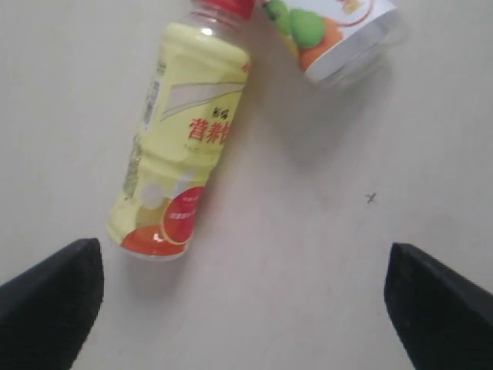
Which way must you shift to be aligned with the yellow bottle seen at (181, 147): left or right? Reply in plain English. Pretty sure it's left.
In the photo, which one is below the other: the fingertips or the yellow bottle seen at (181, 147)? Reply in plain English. In the photo, the fingertips are below the yellow bottle seen at (181, 147).
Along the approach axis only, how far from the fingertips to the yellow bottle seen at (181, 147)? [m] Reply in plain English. Approximately 0.137 meters.
